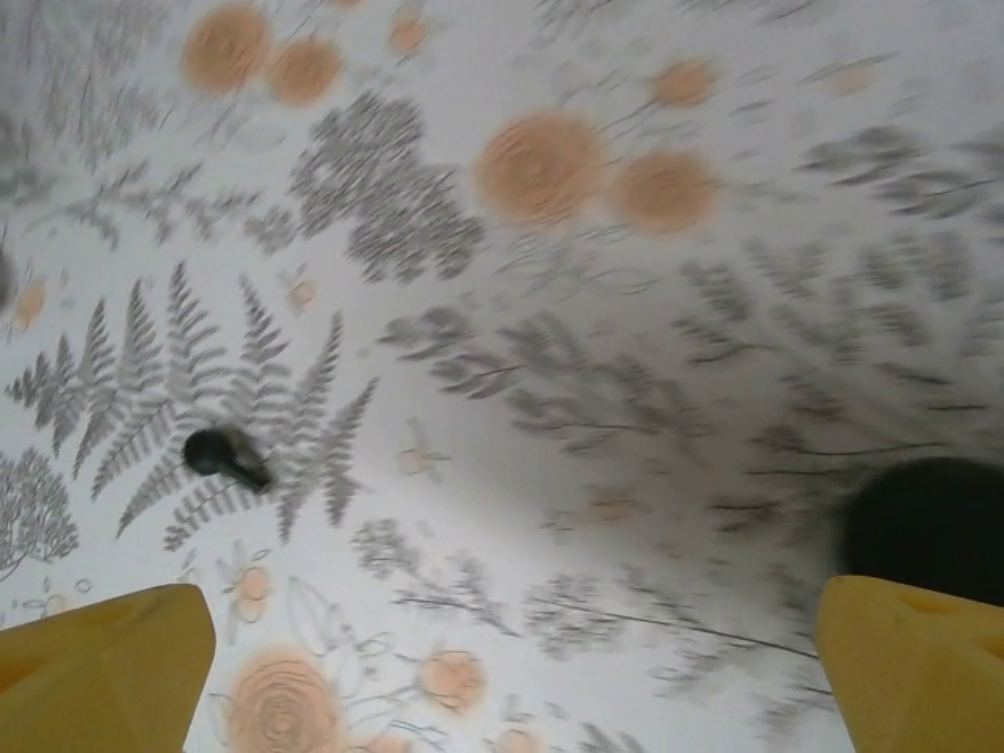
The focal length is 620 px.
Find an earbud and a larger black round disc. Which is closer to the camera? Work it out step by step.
Earbud: at (225, 457), depth ≈ 20.3 cm
Larger black round disc: at (926, 526), depth ≈ 14.3 cm
Compare the depths: 14.3 < 20.3
Answer: larger black round disc
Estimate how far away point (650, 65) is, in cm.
20.2
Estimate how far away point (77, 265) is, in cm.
24.5
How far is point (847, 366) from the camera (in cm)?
17.0
